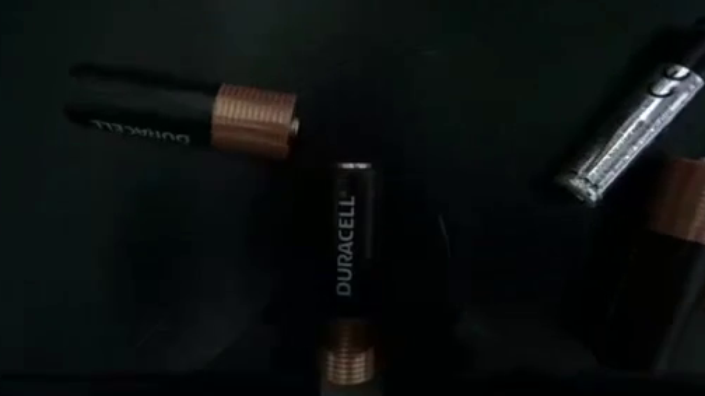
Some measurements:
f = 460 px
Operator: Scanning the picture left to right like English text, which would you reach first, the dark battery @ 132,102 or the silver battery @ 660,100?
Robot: the dark battery
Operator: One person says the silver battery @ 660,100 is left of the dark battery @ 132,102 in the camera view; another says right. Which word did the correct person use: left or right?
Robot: right
